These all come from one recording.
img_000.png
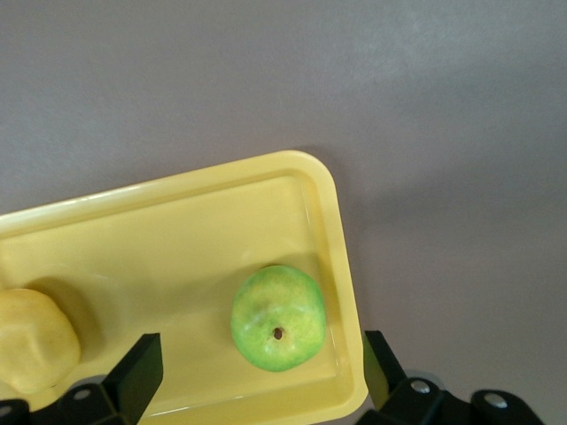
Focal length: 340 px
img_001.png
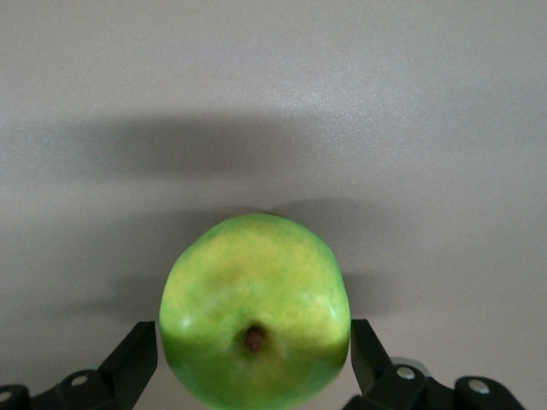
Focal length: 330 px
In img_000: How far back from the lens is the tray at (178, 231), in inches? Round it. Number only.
12
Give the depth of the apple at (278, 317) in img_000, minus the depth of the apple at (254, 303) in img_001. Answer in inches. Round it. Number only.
5
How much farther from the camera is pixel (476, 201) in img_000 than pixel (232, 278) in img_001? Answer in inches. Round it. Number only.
7
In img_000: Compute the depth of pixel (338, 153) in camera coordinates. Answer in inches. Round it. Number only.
12
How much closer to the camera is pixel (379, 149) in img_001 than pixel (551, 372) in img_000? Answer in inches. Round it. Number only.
8
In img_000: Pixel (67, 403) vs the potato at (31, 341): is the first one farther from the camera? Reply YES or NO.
NO.
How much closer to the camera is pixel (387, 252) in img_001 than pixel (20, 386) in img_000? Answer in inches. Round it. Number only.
4
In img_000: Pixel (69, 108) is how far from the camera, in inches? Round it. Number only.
11
